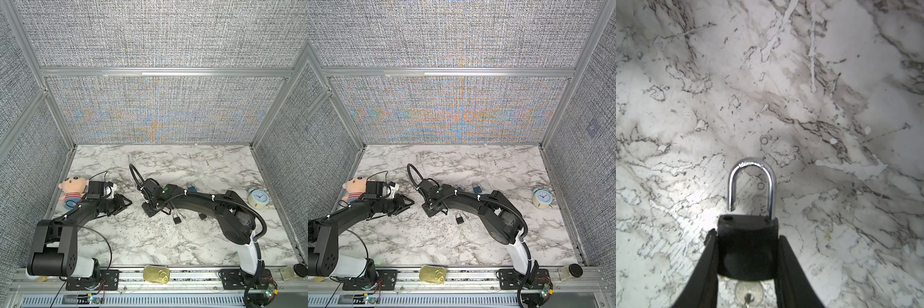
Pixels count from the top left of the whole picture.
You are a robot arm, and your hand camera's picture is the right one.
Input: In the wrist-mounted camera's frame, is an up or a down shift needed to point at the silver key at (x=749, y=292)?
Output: down
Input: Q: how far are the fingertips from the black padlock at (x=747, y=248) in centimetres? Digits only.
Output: 1.1
